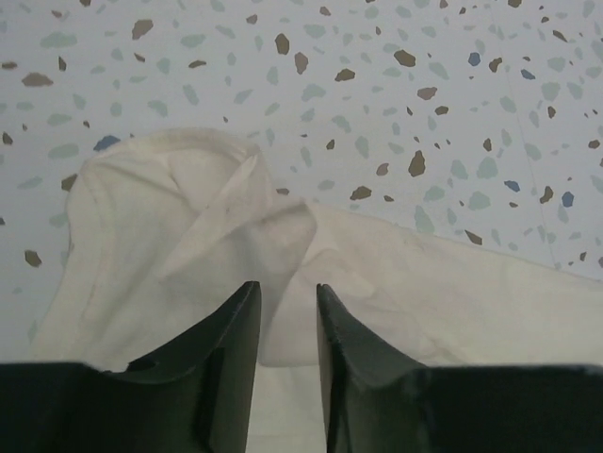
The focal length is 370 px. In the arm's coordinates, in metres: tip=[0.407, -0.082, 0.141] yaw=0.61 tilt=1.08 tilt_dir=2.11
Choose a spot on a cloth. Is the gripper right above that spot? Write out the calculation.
Cloth: at (179, 216)
Spot straight below the gripper: (272, 302)
Offset right in the picture: about -0.071 m
Offset up in the picture: about 0.062 m
Picture right, in the arm's axes = (cos(yaw), sin(yaw)) = (cos(0.61), sin(0.61)) = (0.820, 0.573)
Picture up, in the arm's axes = (-sin(yaw), cos(yaw)) = (-0.573, 0.820)
Move = offset right * picture right + offset up * picture up = -0.071 * (0.820, 0.573) + 0.062 * (-0.573, 0.820) = (-0.094, 0.010) m
Target = tip + move = (0.407, -0.082) + (-0.094, 0.010) = (0.313, -0.072) m
Distance to move = sqrt((-0.094)^2 + 0.010^2) = 0.095 m
Lined up (within 0.02 m)? 0.095 >= 0.02, so no
